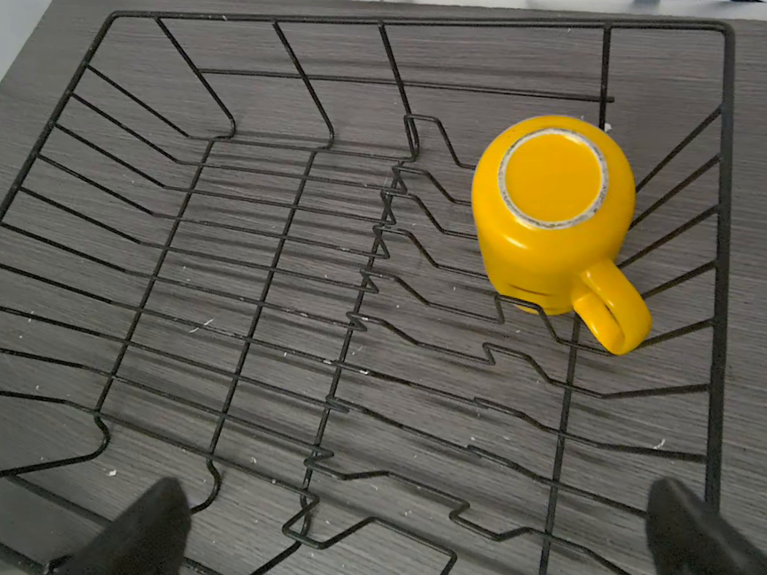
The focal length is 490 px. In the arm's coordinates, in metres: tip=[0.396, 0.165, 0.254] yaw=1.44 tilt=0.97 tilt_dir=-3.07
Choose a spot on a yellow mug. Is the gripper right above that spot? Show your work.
Yellow mug: at (555, 184)
Going straight down, the gripper lands at: (525, 492)
Error right in the picture ≈ 0.038 m
Error up in the picture ≈ 0.123 m
Picture right, in the arm's axes = (cos(yaw), sin(yaw)) = (cos(1.44), sin(1.44)) = (0.130, 0.991)
Picture up, in the arm's axes = (-sin(yaw), cos(yaw)) = (-0.991, 0.130)
Move = error right * picture right + error up * picture up = 0.038 * (0.130, 0.991) + 0.123 * (-0.991, 0.130) = (-0.117, 0.054) m
New position = tip + move = (0.396, 0.165) + (-0.117, 0.054) = (0.279, 0.219) m
Distance to move = sqrt((-0.117)^2 + 0.054^2) = 0.129 m
Lined up (within 0.02 m)? 0.129 >= 0.02, so no
